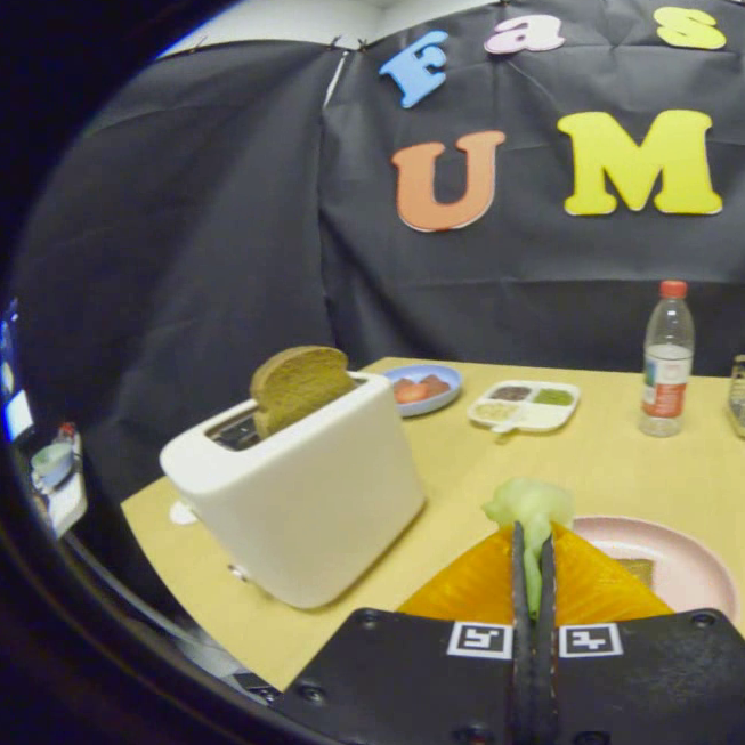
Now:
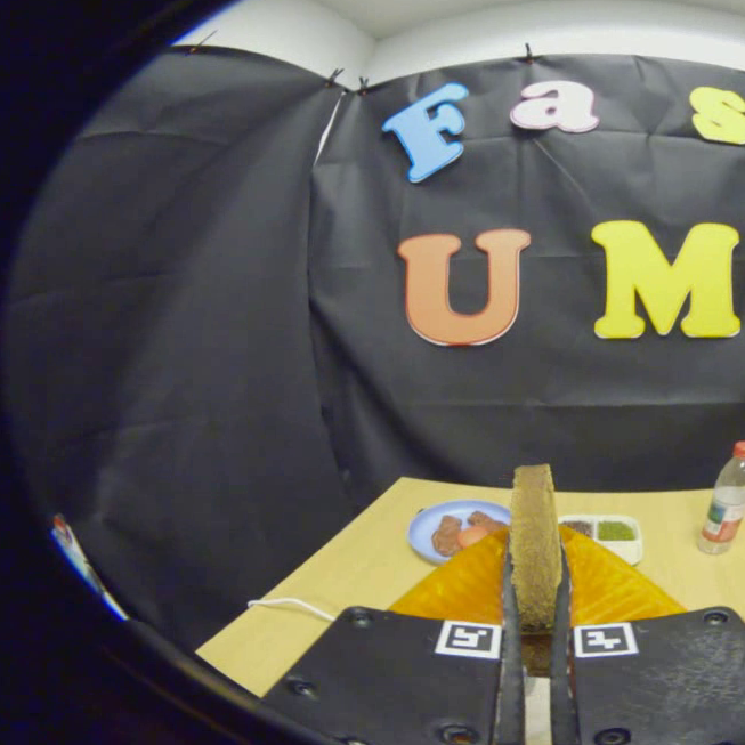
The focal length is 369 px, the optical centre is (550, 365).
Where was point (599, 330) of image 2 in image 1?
[569, 207]
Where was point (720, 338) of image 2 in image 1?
[699, 215]
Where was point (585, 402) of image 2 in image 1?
[556, 277]
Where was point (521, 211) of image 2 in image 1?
[497, 117]
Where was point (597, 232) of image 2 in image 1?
[562, 123]
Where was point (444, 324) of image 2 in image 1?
[429, 213]
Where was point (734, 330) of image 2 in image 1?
[714, 208]
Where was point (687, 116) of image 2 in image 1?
[652, 30]
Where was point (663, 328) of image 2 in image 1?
[635, 203]
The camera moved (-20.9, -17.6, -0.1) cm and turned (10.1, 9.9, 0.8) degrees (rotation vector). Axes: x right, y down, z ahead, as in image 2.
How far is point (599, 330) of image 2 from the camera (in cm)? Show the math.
In image 1: (569, 207)
Lens distortion: too large to triangulate
Depth ≈ 81.4 cm
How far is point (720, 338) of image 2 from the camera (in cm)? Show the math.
In image 1: (699, 215)
Lens distortion: too large to triangulate
Depth ≈ 80.0 cm
